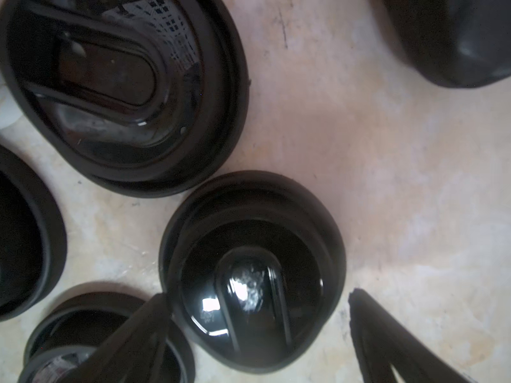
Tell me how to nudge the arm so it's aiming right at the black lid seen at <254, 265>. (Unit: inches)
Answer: left: 0.1 in and up: 0.7 in
